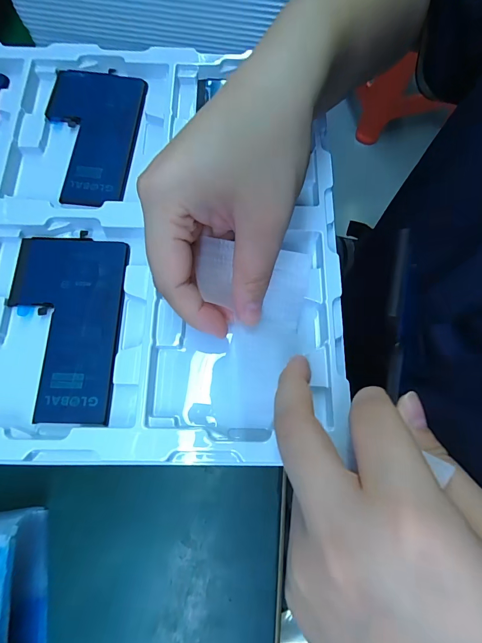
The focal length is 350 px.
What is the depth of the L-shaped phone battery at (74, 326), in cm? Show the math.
Opposite edges: (75, 238), (53, 424)
Real span ≈ 10.8 cm
Span in pixels = √((75 − 53)² + (424 − 238)²) = 187 px
Depth = focal length × real span ÷ span in pixels = 350 × 10.8 ÷ 187 = 20.2 cm
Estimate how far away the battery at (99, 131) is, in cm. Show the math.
Opposite edges: (96, 72), (96, 207)
Real span ≈ 9.4 cm
Span in pixels = 207 − 72 = 135 px
Depth = focal length × real span ÷ span in pixels = 350 × 9.4 ÷ 135 = 24.4 cm
